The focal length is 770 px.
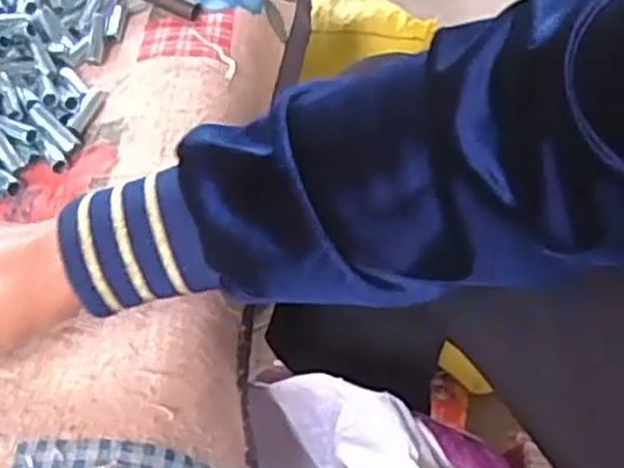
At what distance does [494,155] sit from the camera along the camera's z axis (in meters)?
0.303

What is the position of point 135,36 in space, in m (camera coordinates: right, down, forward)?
(-0.141, -0.158, 0.597)

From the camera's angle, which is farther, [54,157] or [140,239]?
[54,157]

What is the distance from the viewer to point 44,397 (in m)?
0.378

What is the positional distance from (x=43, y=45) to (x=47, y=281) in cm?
29.3

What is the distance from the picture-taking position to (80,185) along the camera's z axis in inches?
18.99

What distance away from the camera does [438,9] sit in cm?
164.0

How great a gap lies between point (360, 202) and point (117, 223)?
0.107m

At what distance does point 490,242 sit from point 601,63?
8.8cm

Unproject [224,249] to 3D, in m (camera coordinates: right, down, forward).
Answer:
(-0.037, 0.006, 0.327)

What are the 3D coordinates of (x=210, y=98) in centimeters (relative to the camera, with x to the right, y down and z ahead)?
(-7.2, -9.6, 53.4)

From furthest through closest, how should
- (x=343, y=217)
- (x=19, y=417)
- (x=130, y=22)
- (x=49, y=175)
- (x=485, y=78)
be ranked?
(x=130, y=22)
(x=49, y=175)
(x=19, y=417)
(x=343, y=217)
(x=485, y=78)

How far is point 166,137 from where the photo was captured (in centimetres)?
50.0

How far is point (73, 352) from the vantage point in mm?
396

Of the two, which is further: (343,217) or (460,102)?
(343,217)

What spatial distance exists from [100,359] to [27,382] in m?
0.039

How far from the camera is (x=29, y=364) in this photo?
0.397 m

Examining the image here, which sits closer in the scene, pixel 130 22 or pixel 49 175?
pixel 49 175

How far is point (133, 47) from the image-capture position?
585mm

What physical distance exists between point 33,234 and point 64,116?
0.632ft

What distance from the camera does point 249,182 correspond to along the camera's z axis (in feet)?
1.057

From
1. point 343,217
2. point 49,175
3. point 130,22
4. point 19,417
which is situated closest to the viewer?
point 343,217

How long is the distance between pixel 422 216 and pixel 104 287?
143 mm
